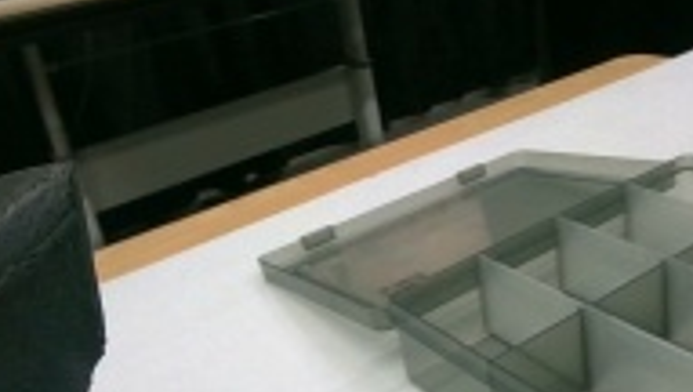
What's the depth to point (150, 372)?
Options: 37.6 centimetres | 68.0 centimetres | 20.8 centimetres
37.6 centimetres
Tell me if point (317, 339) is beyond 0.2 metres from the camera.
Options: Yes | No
Yes
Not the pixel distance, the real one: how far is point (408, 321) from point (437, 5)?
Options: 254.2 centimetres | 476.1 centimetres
254.2 centimetres
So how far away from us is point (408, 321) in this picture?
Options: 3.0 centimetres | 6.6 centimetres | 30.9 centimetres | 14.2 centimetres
30.9 centimetres
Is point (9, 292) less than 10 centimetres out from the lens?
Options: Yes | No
Yes
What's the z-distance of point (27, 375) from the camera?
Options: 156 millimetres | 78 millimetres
78 millimetres
